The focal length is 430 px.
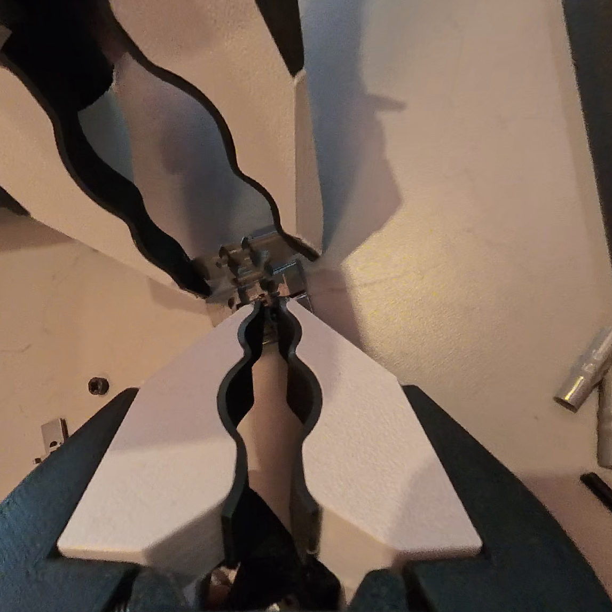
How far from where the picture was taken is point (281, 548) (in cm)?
13.8

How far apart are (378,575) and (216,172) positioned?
157 mm

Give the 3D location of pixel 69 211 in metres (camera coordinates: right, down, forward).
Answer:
(-0.065, -0.025, 0.116)

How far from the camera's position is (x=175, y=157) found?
0.602 ft

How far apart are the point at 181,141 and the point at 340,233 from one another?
0.266 ft

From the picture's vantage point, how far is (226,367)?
9.9 cm

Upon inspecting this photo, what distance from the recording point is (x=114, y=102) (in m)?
0.147

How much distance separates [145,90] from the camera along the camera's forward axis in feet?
0.637

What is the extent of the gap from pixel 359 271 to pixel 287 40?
76 mm

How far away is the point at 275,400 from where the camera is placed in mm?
152

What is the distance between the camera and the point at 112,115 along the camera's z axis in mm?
144

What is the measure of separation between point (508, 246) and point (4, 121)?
0.140m

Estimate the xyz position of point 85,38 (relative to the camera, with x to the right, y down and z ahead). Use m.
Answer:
(-0.057, -0.068, 0.114)

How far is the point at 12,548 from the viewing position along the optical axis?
57 mm

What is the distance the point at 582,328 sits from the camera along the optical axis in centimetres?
13.2

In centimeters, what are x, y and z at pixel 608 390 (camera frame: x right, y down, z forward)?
(8.2, 2.4, 12.3)
